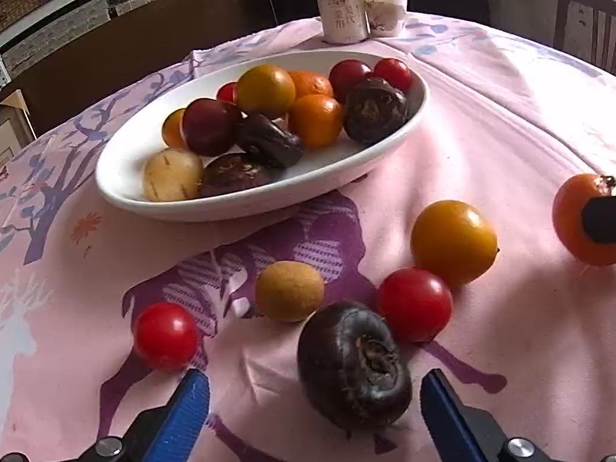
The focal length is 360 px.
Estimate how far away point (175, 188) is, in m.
0.195
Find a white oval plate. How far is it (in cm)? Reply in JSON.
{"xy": [335, 166], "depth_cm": 16.4}
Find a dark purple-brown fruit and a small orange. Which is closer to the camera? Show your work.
Dark purple-brown fruit: at (352, 370), depth ≈ 10.7 cm
Small orange: at (316, 118), depth ≈ 20.7 cm
Compare the depths: 10.7 < 20.7
Closer to the camera: dark purple-brown fruit
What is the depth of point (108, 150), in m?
0.241
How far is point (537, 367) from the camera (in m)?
0.121
